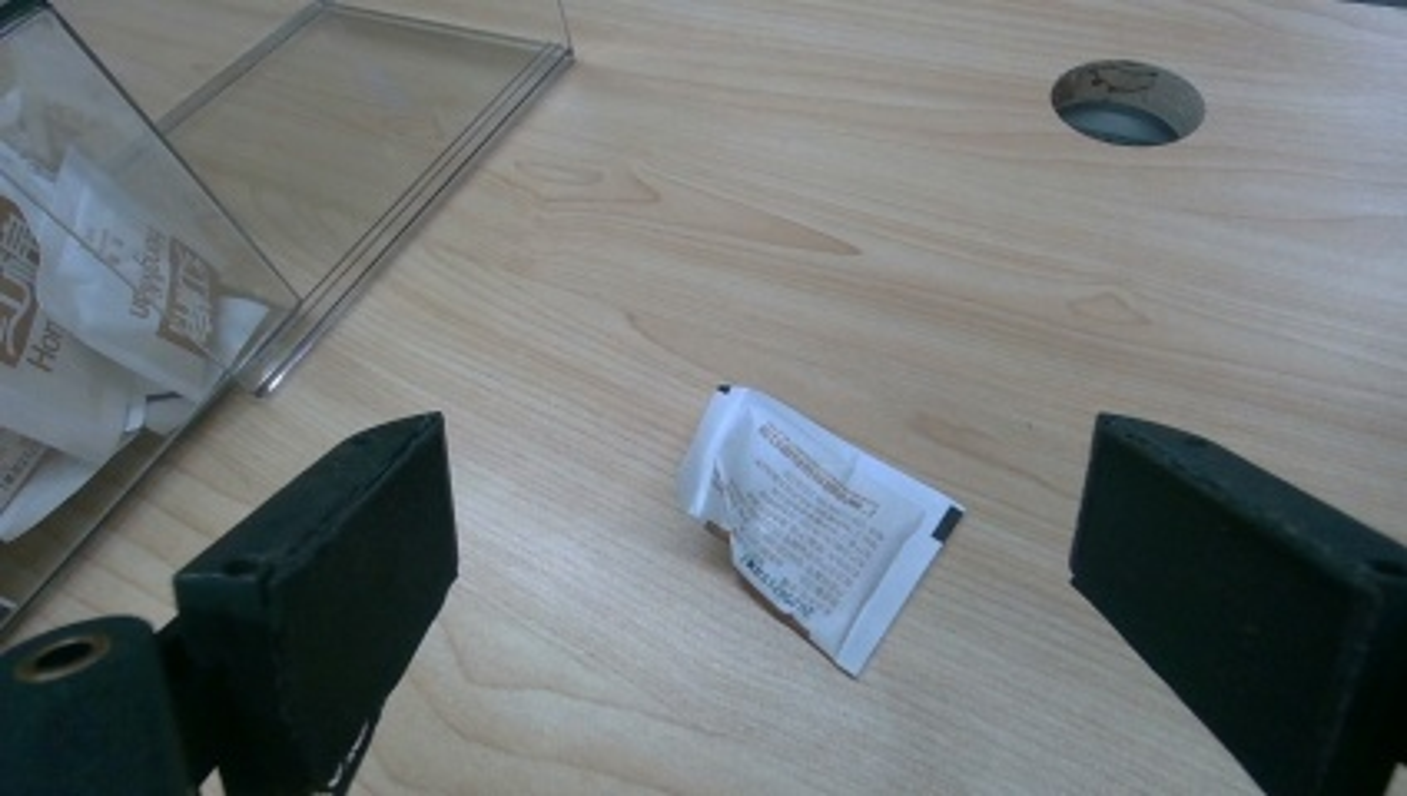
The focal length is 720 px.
[request] width of the white printed packet seen at <837, 525>? A rough figure will do.
[reply] About 6 centimeters, judging by the image.
